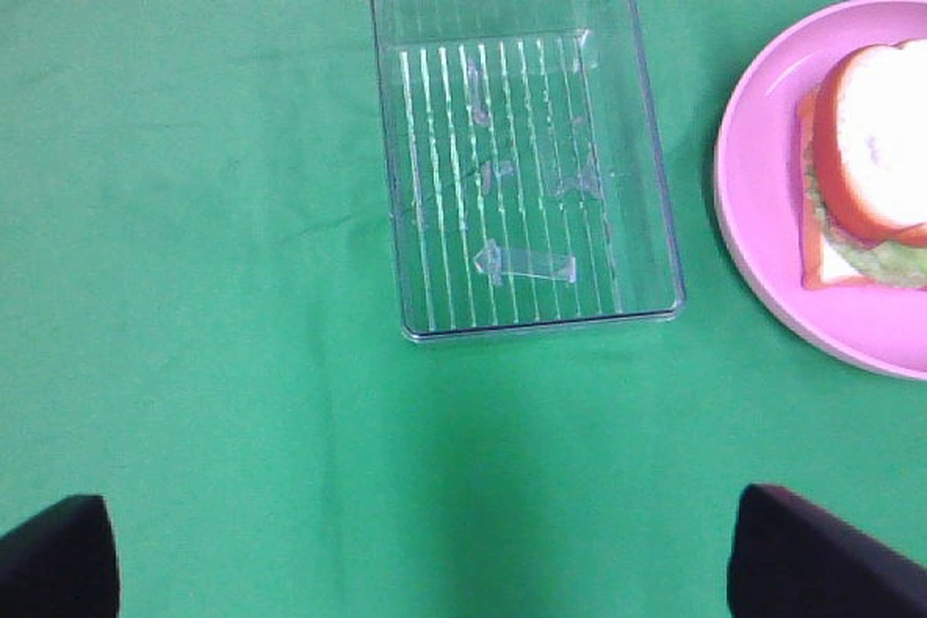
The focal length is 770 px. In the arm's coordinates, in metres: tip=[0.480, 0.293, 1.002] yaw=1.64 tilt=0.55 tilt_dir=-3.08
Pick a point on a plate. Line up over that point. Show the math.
Plate: at (872, 327)
Going straight down, the gripper lands at: (407, 507)
Gap right in the image ≈ 0.239 m
Gap up in the image ≈ 0.094 m
Image right, in the arm's axes = (cos(yaw), sin(yaw)) = (cos(1.64), sin(1.64)) = (-0.069, 0.998)
Image up, in the arm's axes = (-sin(yaw), cos(yaw)) = (-0.998, -0.069)
Move = gap right × image right + gap up × image up = 0.239 × (-0.069, 0.998) + 0.094 × (-0.998, -0.069) = (-0.110, 0.232) m
Goal = tip + move = (0.480, 0.293) + (-0.110, 0.232) = (0.370, 0.525) m
Distance to move = √((-0.110)² + 0.232²) = 0.257 m
Already lined up (within 0.02 m)? 0.257 ≥ 0.02, so no
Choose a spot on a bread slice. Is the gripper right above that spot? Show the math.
Bread slice: at (869, 118)
Going straight down, the gripper lands at: (407, 507)
Gap right in the image ≈ 0.218 m
Gap up in the image ≈ 0.186 m
Image right, in the arm's axes = (cos(yaw), sin(yaw)) = (cos(1.64), sin(1.64)) = (-0.069, 0.998)
Image up, in the arm's axes = (-sin(yaw), cos(yaw)) = (-0.998, -0.069)
Move = gap right × image right + gap up × image up = 0.218 × (-0.069, 0.998) + 0.186 × (-0.998, -0.069) = (-0.201, 0.205) m
Goal = tip + move = (0.480, 0.293) + (-0.201, 0.205) = (0.279, 0.498) m
Distance to move = √((-0.201)² + 0.205²) = 0.287 m
Lined up (within 0.02 m)? 0.287 ≥ 0.02, so no
